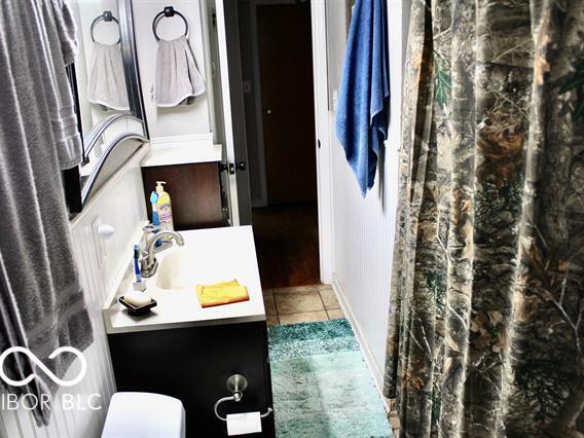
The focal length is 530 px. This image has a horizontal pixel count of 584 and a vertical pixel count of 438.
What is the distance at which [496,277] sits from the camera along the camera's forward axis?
1.00 m

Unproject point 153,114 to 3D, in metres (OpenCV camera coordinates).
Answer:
(-0.65, -0.49, 2.48)

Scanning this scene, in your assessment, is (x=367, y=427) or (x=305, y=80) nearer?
(x=367, y=427)

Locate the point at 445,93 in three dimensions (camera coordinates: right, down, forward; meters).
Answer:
(0.34, -0.28, 1.17)

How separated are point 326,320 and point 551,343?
1971mm

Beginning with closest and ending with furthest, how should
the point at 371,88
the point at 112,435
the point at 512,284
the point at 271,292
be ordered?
the point at 512,284 < the point at 112,435 < the point at 371,88 < the point at 271,292

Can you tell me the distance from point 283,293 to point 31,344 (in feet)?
7.91

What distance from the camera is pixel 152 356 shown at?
1503 mm

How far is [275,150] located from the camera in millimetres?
4802

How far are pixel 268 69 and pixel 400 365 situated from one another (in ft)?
11.6

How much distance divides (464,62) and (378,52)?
0.80m

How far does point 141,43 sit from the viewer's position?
7.87 ft

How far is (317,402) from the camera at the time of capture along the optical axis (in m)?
2.20

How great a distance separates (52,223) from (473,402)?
2.89 ft

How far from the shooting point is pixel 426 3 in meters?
1.20

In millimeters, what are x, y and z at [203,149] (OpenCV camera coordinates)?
(-415, -324, 2462)

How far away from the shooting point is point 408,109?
52.3 inches

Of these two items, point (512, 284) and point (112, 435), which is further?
point (112, 435)

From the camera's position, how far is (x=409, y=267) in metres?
1.36

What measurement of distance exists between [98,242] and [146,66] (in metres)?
1.22

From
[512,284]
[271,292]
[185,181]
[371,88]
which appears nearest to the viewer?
[512,284]

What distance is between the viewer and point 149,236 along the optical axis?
6.64 ft

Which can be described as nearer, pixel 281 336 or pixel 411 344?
pixel 411 344
